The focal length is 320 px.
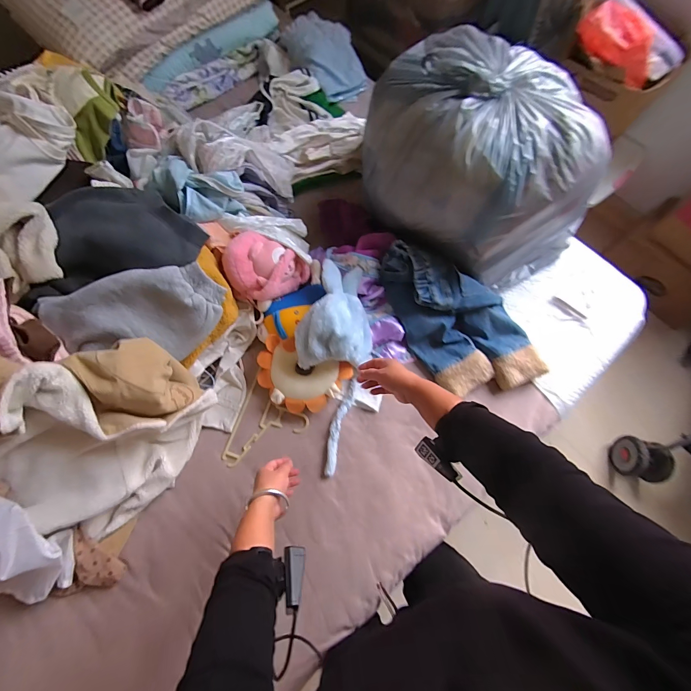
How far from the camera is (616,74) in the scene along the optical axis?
897 millimetres

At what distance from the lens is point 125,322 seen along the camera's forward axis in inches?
23.48

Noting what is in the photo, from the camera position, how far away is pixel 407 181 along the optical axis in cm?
70.6

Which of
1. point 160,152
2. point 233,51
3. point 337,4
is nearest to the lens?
point 160,152

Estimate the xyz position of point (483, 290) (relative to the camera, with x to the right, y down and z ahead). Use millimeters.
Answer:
(332, -132, 778)

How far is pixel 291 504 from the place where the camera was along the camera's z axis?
70.3 cm

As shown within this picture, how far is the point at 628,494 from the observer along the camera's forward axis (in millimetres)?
1121

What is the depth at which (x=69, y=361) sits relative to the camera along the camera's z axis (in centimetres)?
53.3

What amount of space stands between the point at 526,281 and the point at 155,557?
1.10 m

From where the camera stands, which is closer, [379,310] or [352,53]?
[379,310]

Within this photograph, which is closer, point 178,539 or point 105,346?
point 105,346

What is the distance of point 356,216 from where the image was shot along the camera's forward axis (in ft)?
2.70

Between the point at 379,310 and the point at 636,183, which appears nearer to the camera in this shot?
the point at 379,310

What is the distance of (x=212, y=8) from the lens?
2.966 ft

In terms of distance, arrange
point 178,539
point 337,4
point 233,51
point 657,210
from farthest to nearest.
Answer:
1. point 337,4
2. point 657,210
3. point 233,51
4. point 178,539

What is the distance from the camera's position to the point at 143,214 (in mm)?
646

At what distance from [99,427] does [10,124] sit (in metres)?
0.61

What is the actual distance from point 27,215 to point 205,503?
648mm

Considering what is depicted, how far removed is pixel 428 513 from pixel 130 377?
0.64m

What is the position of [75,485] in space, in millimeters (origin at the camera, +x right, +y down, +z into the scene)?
(-511, 266, 613)

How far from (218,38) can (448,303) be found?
3.473 feet

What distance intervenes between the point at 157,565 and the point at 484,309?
36.32 inches

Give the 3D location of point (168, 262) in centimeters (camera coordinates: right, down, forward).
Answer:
(-34.9, -16.3, 63.6)
